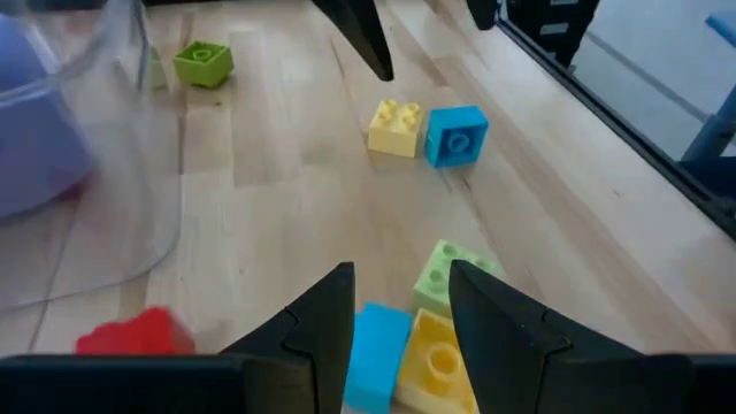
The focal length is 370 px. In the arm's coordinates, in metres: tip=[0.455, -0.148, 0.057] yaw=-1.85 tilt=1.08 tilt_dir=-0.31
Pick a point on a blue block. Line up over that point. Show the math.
Blue block: at (377, 344)
Spot straight below the gripper: (394, 332)
Offset right in the picture ≈ -0.006 m
Offset up in the picture ≈ -0.004 m
Picture right, in the arm's axes = (cos(yaw), sin(yaw)) = (cos(-1.85), sin(-1.85)) = (-0.276, -0.961)
Picture up, in the arm's axes = (-sin(yaw), cos(yaw)) = (0.961, -0.276)
Move = offset right * picture right + offset up * picture up = -0.006 * (-0.276, -0.961) + (-0.004) * (0.961, -0.276) = (-0.002, 0.007) m
New position = tip + move = (0.455, -0.148) + (-0.002, 0.007) = (0.453, -0.141) m
Distance to move = sqrt((-0.002)^2 + 0.007^2) = 0.007 m
Lined up before moving (within 0.02 m)? 0.007 < 0.02, so yes
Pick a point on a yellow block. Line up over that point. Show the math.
Yellow block: at (437, 362)
Spot straight below the gripper: (394, 332)
Offset right in the picture ≈ 0.017 m
Offset up in the picture ≈ -0.006 m
Picture right, in the arm's axes = (cos(yaw), sin(yaw)) = (cos(-1.85), sin(-1.85)) = (-0.276, -0.961)
Picture up, in the arm's axes = (-sin(yaw), cos(yaw)) = (0.961, -0.276)
Move = offset right * picture right + offset up * picture up = 0.017 * (-0.276, -0.961) + (-0.006) * (0.961, -0.276) = (-0.010, -0.015) m
New position = tip + move = (0.455, -0.148) + (-0.010, -0.015) = (0.445, -0.163) m
Distance to move = sqrt((-0.010)^2 + (-0.015)^2) = 0.018 m
Lined up before moving (within 0.02 m)? 0.018 < 0.02, so yes
